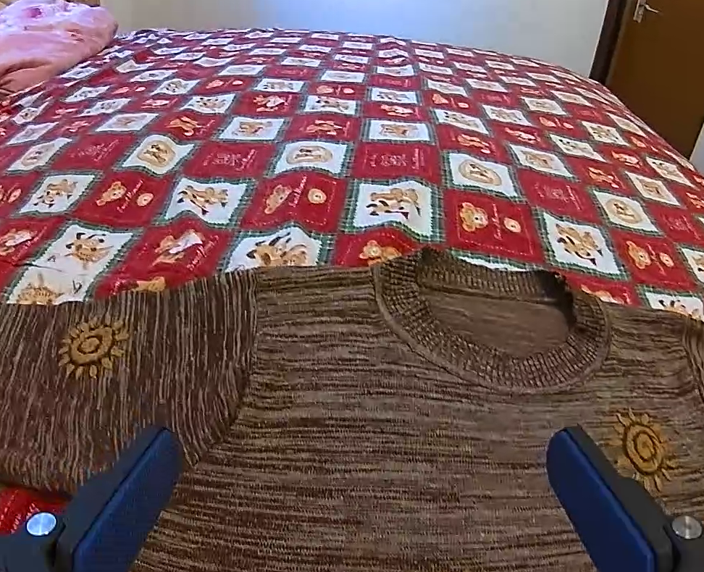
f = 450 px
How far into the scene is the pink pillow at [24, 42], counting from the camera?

76.8 centimetres

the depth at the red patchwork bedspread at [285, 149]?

50.2 centimetres

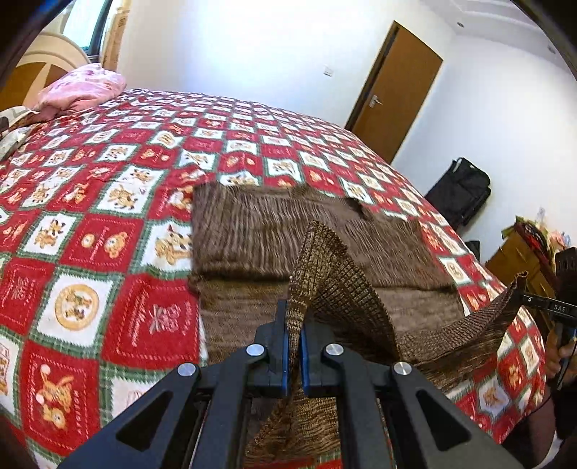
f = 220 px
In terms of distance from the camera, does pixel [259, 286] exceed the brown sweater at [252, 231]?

Nope

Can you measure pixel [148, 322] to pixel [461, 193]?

230.8 centimetres

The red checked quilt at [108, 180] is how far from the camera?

25.8 centimetres

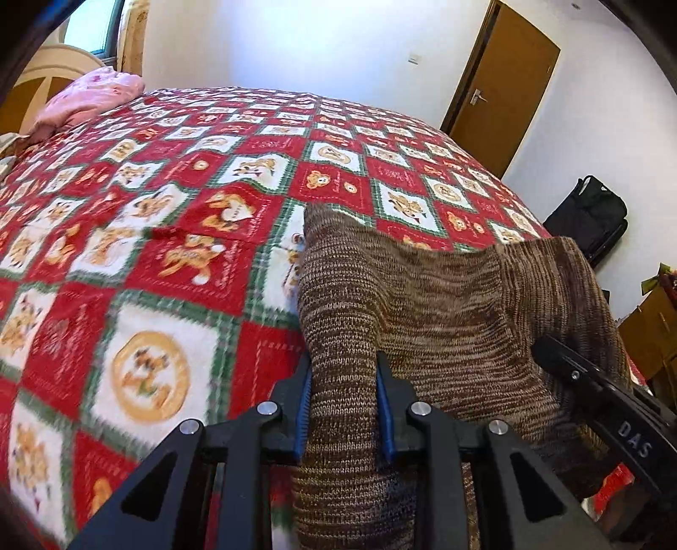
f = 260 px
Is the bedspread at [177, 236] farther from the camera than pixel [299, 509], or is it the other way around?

The bedspread at [177, 236]

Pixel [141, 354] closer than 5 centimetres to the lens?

Nope

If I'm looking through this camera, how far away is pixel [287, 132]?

38.5 centimetres

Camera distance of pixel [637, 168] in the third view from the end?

58.6 centimetres

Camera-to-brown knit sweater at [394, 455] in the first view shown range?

22.2 centimetres

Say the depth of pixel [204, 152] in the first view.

50.0 centimetres

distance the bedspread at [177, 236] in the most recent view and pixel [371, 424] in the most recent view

19.3 centimetres

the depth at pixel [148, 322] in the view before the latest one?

15.7 centimetres

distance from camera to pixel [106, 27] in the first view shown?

103.4 centimetres

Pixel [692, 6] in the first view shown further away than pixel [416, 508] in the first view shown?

Yep

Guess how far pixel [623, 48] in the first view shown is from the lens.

173.6 centimetres

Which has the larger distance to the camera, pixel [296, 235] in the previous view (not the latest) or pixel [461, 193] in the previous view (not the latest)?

Pixel [461, 193] in the previous view (not the latest)

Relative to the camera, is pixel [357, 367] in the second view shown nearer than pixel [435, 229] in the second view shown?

Yep

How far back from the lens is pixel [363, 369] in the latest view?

9.8 centimetres

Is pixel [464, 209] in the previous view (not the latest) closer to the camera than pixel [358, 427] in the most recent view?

Nope

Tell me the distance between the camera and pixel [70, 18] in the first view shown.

91.9 centimetres

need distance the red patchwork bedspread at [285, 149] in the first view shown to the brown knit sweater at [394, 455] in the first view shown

38.8 centimetres

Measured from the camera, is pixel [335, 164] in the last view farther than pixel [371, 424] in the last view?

Yep

